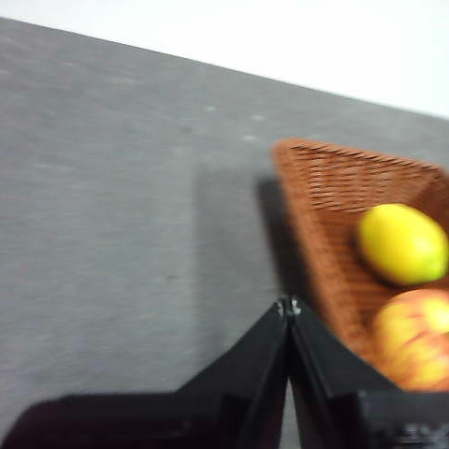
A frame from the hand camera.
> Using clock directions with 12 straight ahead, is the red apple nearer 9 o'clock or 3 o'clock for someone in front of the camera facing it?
9 o'clock
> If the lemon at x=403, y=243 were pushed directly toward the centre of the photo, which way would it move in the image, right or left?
Left
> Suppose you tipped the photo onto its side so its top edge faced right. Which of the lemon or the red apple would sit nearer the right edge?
The lemon
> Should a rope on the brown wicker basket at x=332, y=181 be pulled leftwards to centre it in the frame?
Yes
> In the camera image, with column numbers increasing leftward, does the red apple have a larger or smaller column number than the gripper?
Smaller
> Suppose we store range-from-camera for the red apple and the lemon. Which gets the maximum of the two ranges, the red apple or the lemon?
The lemon
